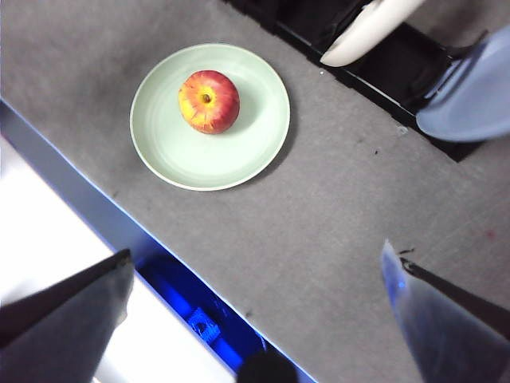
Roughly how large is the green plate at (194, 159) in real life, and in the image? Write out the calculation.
Real span ≈ 19.9 cm
Edge pixels: (130, 117), (289, 117)
Apparent span = 289 - 130 = 159 px
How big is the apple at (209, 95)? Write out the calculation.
Real span ≈ 7.1 cm
Edge pixels: (209, 70), (209, 133)
Apparent span = 133 - 70 = 63 px
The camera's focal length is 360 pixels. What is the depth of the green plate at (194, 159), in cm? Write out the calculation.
Distance from the camera = focal length * real span / apparent span = 360 * 19.9 / 159 = 45.1 cm
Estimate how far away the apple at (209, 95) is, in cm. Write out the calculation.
Distance from the camera = focal length * real span / apparent span = 360 * 7.1 / 63 = 40.6 cm
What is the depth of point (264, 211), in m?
0.439
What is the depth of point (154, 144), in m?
0.455
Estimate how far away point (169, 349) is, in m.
0.397
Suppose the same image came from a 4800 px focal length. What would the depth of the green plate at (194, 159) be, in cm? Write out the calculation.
Distance from the camera = focal length * real span / apparent span = 4800 * 19.9 / 159 = 600.8 cm
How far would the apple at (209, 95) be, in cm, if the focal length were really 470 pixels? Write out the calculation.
Distance from the camera = focal length * real span / apparent span = 470 * 7.1 / 63 = 53.0 cm
